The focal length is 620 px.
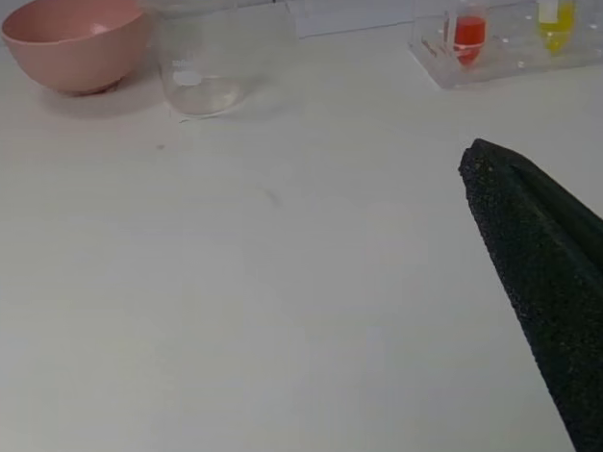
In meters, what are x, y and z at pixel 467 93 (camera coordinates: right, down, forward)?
(0.130, -0.108, 0.530)

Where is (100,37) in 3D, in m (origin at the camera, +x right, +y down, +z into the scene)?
(-0.173, -0.163, 0.505)

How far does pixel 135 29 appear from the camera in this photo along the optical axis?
532 millimetres

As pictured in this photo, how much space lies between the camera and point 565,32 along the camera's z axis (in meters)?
0.553

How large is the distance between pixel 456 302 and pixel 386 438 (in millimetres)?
95

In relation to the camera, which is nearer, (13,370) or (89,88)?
(13,370)

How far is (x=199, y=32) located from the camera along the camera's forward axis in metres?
0.641

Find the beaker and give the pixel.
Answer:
[200,49]

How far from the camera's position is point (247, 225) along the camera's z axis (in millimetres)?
423

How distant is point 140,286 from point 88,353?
0.055 metres

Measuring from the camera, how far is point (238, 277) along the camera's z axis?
1.280 feet

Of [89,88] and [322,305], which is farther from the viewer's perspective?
[89,88]

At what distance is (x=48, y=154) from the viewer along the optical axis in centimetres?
49.3

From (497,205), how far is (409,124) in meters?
0.392

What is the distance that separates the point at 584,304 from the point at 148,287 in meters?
0.322

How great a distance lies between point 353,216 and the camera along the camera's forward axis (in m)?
0.428

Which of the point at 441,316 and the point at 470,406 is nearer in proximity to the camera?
the point at 470,406

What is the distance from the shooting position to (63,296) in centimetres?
37.9
